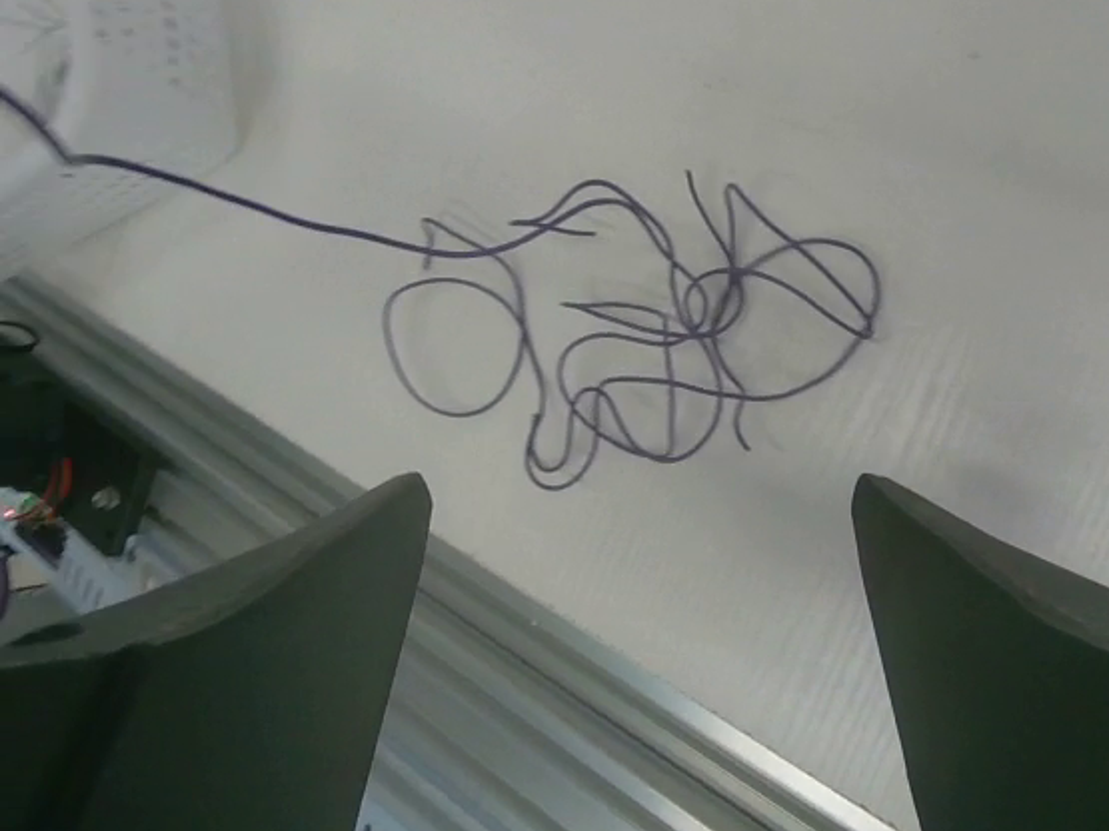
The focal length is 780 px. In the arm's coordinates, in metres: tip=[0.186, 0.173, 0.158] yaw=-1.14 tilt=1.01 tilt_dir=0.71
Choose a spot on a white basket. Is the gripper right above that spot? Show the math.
White basket: at (130, 80)
Spot straight below the gripper: (803, 485)
Error right in the picture: about -0.277 m
Error up in the picture: about 0.177 m
Picture right, in the arm's axes = (cos(yaw), sin(yaw)) = (cos(-1.14), sin(-1.14)) = (0.418, -0.909)
Picture up, in the arm's axes = (-sin(yaw), cos(yaw)) = (0.909, 0.418)
Move = error right * picture right + error up * picture up = -0.277 * (0.418, -0.909) + 0.177 * (0.909, 0.418) = (0.045, 0.326) m
New position = tip + move = (0.186, 0.173) + (0.045, 0.326) = (0.231, 0.499) m
Distance to move = sqrt(0.045^2 + 0.326^2) = 0.329 m
Lined up (within 0.02 m)? 0.329 >= 0.02, so no
